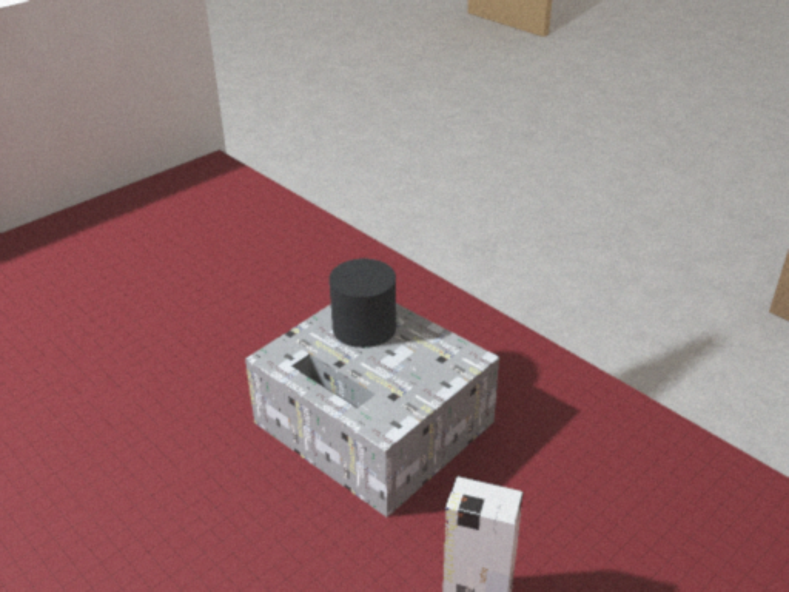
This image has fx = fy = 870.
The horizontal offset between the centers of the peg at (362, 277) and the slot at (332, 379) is 67 mm.
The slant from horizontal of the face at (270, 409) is 90°.
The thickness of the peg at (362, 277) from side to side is 52 mm.
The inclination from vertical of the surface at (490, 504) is 90°.
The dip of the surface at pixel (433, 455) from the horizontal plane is 90°.
